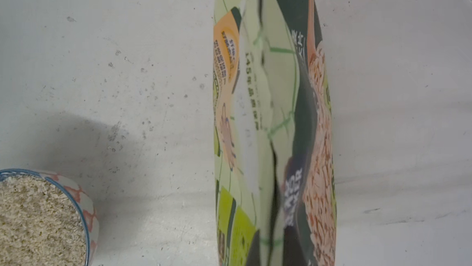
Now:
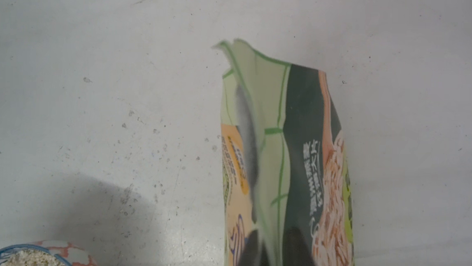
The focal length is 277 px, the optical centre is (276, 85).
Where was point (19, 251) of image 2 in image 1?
[7, 177]
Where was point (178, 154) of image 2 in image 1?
[166, 92]
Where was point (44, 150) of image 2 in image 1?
[26, 89]
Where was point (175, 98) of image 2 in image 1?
[162, 38]
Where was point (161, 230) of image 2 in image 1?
[149, 164]
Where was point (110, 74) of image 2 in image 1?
[95, 14]
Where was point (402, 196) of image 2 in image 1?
[375, 128]
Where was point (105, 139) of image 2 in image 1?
[91, 78]
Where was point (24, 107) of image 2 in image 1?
[4, 46]
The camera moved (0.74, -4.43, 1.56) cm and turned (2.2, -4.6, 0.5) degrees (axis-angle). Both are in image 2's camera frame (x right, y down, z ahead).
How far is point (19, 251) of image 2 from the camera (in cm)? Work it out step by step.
Same point in image 1: (7, 177)
Lens distortion: small, but non-square pixels can throw off triangulation
Estimated depth ≈ 22.2 cm
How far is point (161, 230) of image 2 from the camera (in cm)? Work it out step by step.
Same point in image 1: (149, 164)
Lens distortion: small, but non-square pixels can throw off triangulation
Estimated depth ≈ 26.3 cm
